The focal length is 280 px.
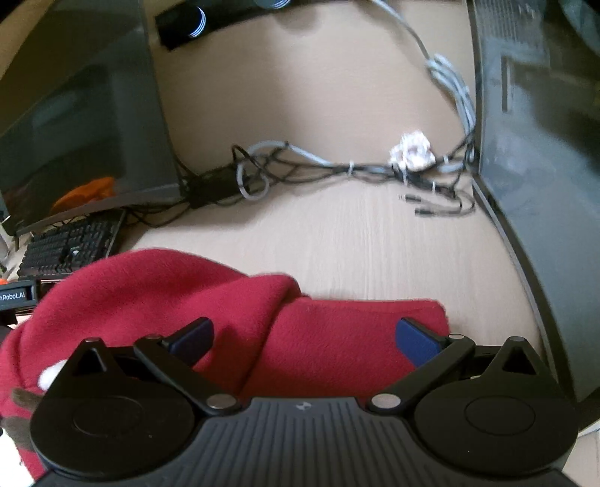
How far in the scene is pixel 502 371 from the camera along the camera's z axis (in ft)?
0.205

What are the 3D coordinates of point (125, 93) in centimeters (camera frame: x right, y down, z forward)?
(-18.6, -18.0, 23.1)

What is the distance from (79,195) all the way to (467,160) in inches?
21.67

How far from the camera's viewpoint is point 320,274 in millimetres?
252

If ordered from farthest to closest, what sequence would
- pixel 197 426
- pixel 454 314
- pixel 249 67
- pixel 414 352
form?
pixel 249 67 → pixel 454 314 → pixel 414 352 → pixel 197 426

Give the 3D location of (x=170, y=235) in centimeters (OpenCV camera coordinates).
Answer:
(-18.1, -3.6, 38.5)

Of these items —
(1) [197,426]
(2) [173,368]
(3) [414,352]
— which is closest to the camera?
(1) [197,426]

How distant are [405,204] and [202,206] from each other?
0.990ft

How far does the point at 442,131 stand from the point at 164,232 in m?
0.413

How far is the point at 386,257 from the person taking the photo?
0.249 metres

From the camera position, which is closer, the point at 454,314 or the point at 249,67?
the point at 454,314

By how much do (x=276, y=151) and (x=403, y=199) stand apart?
19.3 cm

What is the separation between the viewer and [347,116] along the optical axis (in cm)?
35.4

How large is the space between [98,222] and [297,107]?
14.45 inches

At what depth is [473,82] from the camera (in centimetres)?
25.5

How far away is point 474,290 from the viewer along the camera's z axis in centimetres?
19.4

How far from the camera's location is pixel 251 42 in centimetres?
31.5

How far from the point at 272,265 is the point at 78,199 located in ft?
1.105

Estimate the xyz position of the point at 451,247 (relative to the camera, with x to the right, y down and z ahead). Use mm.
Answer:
(139, -12, 238)

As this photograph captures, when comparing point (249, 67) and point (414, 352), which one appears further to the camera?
point (249, 67)

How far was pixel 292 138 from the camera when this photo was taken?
398 mm

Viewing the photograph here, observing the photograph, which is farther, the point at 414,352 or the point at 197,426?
the point at 414,352

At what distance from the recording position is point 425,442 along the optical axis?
4.5 centimetres
